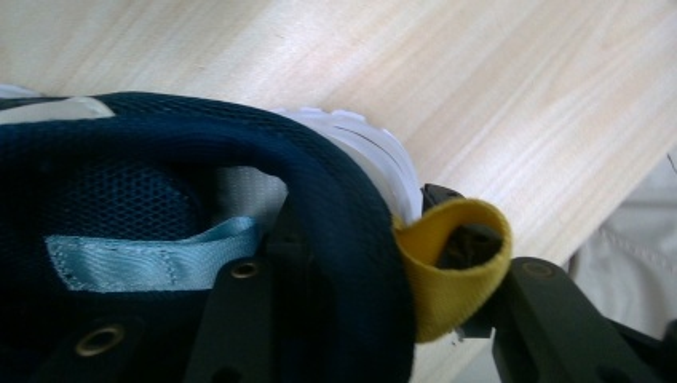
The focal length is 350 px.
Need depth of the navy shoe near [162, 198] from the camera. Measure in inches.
3.4 inches
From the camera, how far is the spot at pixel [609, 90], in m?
0.172 meters
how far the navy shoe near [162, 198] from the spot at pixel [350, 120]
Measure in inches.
3.3 inches
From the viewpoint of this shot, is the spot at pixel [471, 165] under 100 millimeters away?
nope
